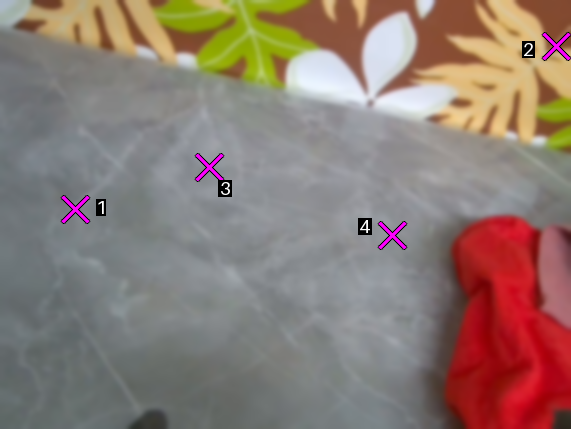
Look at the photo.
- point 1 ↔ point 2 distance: 54.3 centimetres
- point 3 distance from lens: 37.4 centimetres
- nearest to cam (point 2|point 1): Point 1
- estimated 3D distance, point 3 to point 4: 17.9 centimetres
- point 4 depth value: 34.7 centimetres
